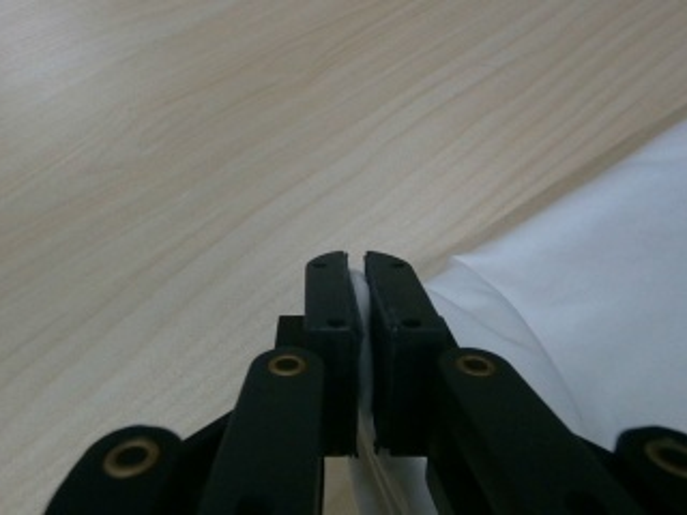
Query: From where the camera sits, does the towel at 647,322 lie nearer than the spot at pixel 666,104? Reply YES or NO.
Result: YES
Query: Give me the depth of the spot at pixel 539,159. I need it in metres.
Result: about 0.23 metres
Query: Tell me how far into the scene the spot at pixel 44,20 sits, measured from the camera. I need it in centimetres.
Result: about 24 centimetres
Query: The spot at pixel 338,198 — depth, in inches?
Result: about 8 inches
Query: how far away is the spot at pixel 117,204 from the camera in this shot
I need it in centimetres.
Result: about 20 centimetres
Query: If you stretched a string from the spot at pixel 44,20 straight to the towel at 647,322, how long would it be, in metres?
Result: about 0.33 metres
